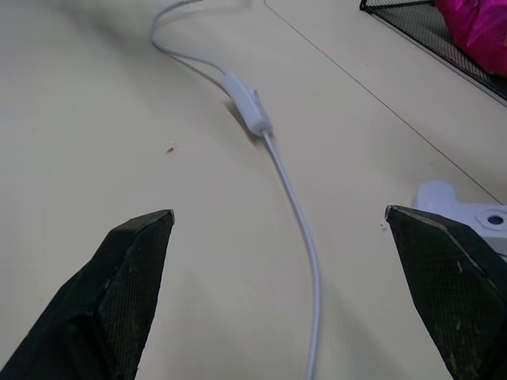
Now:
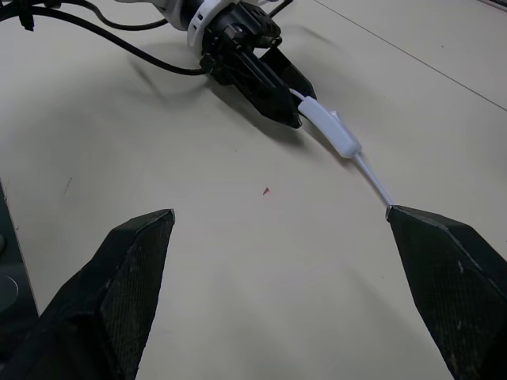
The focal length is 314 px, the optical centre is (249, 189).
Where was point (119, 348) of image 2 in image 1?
on the gripper
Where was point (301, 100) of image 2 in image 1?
[223, 74]
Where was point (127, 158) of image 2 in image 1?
[34, 103]
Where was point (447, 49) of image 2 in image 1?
[377, 70]
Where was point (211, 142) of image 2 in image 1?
[128, 104]
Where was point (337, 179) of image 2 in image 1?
[244, 156]
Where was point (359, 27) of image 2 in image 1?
[304, 37]
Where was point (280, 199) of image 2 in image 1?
[182, 165]
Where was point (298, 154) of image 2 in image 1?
[212, 129]
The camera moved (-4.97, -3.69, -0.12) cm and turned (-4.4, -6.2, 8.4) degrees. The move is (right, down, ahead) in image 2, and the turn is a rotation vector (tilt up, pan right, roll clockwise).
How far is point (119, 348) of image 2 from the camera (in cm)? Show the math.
In image 1: it moves with the camera, so can't triangulate
Depth ≈ 6.2 cm
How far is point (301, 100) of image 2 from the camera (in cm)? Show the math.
In image 1: (223, 74)
Lens distortion: small
With the camera's turn undone = (223, 74) rotated by (4.4, 6.2, -8.4) degrees = (238, 49)
Parallax in x = 238 − 301 = -63 px
Pixels from centre = 238 − 249 = -11 px
Depth = (focal length × move right − pixels from centre × move ahead) ÷ parallax = (314 × (-4.97) − (-11) × (-0.12)) ÷ (-63) = (-1560.58 − 1.32) ÷ (-63) = -1561.9 ÷ (-63) = 24.8 cm
